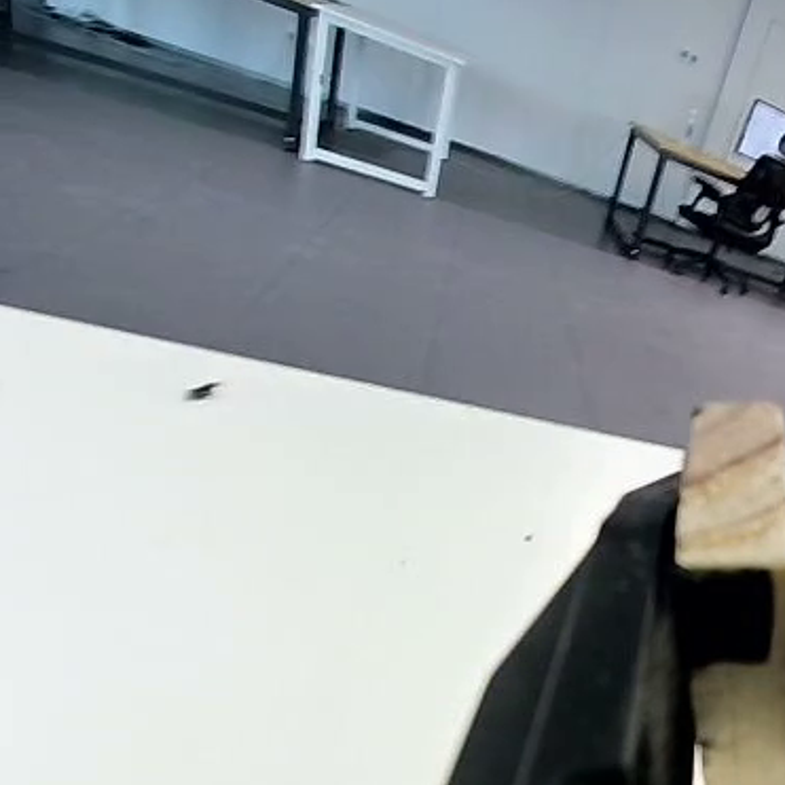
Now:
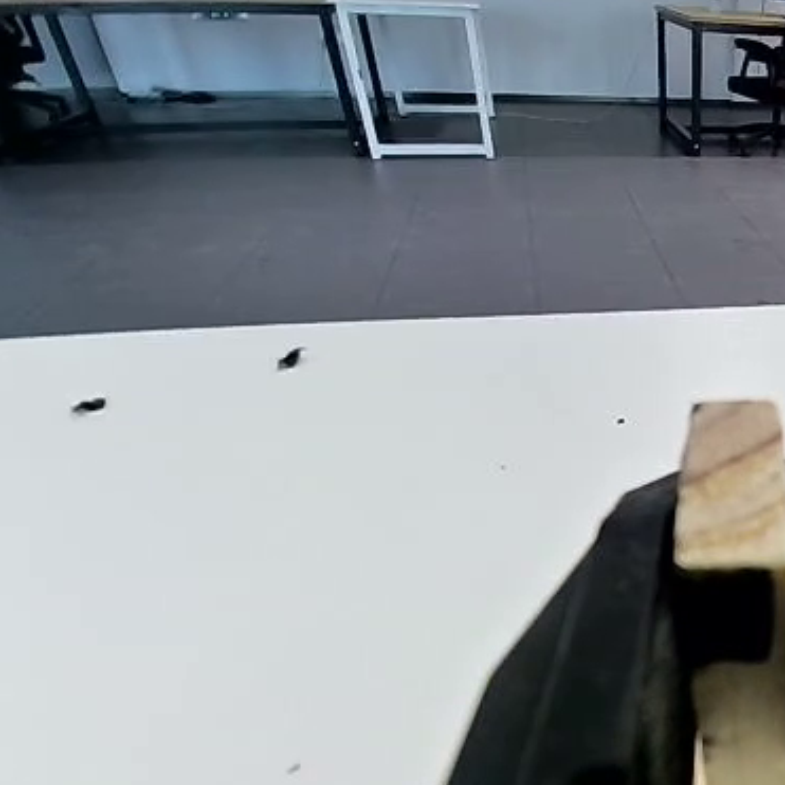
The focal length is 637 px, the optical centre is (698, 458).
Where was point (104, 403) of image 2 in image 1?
out of view
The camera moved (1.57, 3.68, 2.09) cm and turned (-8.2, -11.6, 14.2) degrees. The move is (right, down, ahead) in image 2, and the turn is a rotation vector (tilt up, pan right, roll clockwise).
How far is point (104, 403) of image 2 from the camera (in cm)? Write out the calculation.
Same point in image 1: out of view, so can't triangulate
Depth by eye ~ 29.8 cm
